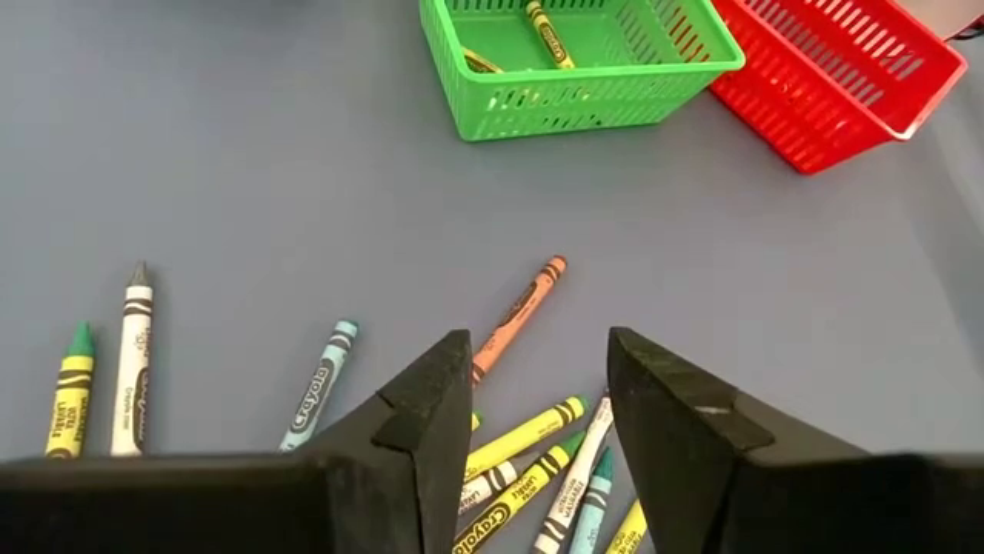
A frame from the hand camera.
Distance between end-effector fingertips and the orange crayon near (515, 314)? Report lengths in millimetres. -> 112
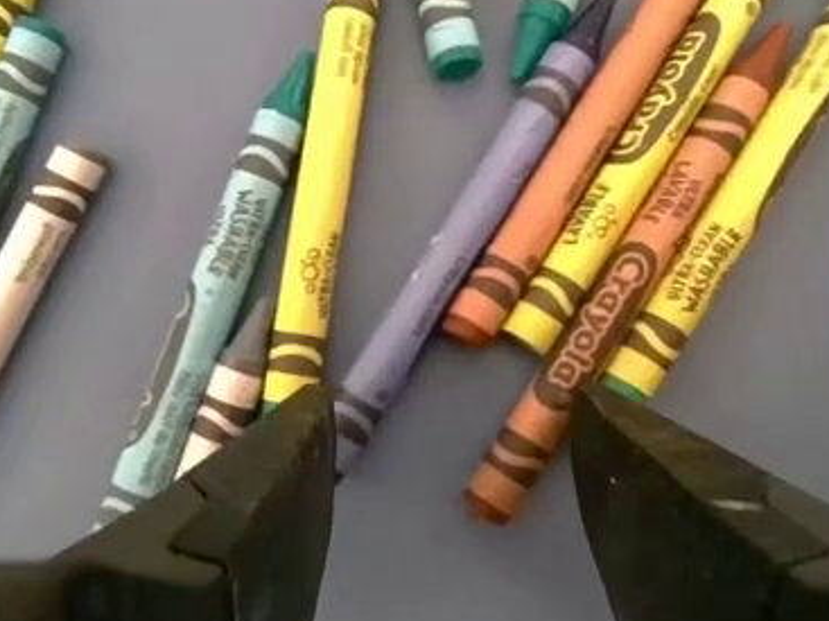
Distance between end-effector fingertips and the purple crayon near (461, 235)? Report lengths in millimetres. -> 29
